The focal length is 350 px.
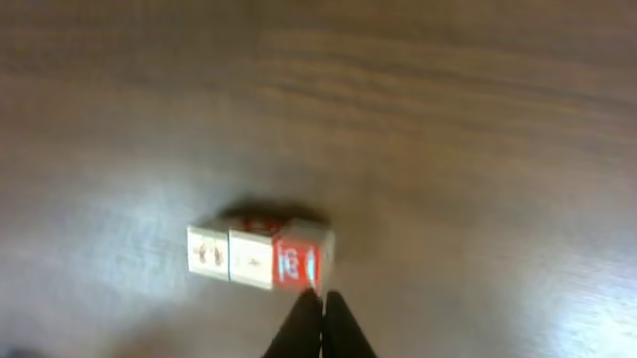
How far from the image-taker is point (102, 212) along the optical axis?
0.289m

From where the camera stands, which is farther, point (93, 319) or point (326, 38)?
point (93, 319)

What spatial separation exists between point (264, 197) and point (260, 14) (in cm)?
11.7

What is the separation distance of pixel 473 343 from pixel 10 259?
1.374ft

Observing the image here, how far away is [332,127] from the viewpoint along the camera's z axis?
216mm

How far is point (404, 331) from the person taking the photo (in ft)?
0.757

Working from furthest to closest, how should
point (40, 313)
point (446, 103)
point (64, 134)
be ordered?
1. point (40, 313)
2. point (64, 134)
3. point (446, 103)

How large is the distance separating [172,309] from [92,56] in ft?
0.681

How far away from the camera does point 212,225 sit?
239mm

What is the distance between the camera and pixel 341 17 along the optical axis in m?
0.200

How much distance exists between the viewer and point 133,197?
0.903 feet

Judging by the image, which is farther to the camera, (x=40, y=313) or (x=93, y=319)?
(x=40, y=313)

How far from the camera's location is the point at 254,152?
0.772ft

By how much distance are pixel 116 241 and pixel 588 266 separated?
0.334 m

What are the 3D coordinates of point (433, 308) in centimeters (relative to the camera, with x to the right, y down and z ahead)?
(7.3, 8.2, 22.1)

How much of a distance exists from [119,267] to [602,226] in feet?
1.130

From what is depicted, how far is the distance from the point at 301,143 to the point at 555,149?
0.143m

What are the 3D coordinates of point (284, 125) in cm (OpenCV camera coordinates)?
(-2.2, -3.5, 22.5)

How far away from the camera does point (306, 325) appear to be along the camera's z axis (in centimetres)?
7.1

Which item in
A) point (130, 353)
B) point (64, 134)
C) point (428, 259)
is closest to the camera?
point (428, 259)

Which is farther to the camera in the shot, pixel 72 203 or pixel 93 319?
pixel 93 319

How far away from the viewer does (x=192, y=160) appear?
0.824 ft

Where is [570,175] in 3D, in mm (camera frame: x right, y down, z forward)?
(134, -2, 183)
